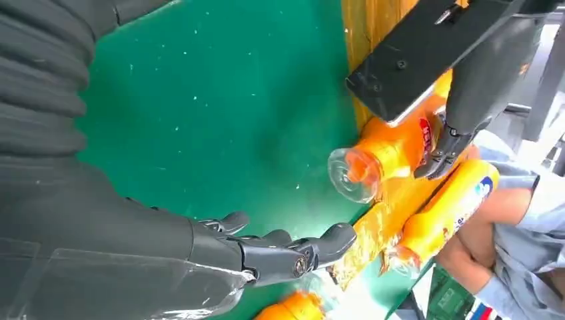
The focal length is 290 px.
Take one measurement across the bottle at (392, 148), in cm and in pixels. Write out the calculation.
Real size ≈ 7.5 cm
Opposite edges: (373, 118), (410, 174)
Size in pixels = √((410 − 373)² + (174 − 118)²) = 67 px
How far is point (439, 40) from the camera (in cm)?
21.4
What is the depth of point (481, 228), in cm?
62.9
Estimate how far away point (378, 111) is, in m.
0.253
